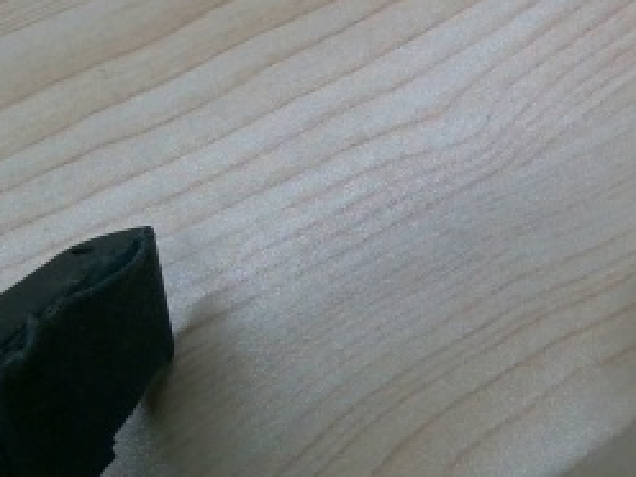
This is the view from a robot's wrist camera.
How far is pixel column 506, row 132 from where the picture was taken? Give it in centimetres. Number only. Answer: 10.8
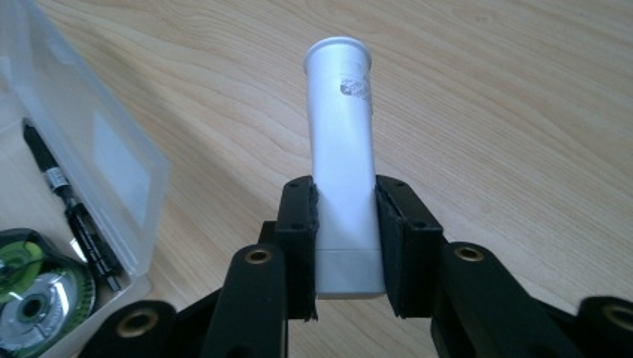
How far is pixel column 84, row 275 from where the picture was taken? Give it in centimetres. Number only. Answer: 16.6
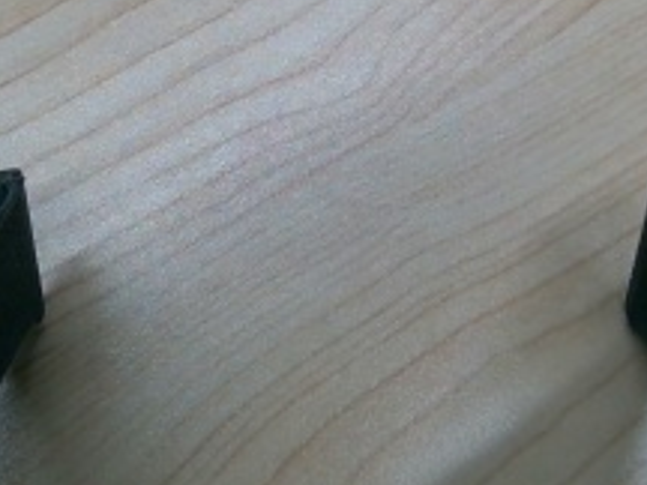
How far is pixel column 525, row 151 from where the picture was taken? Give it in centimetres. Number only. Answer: 10.9
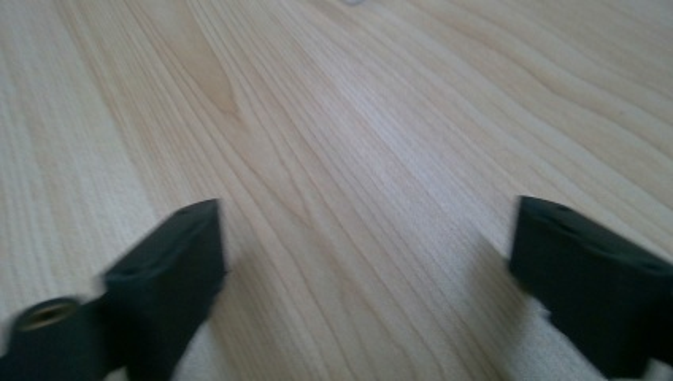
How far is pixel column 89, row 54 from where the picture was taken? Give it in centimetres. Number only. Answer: 14.6
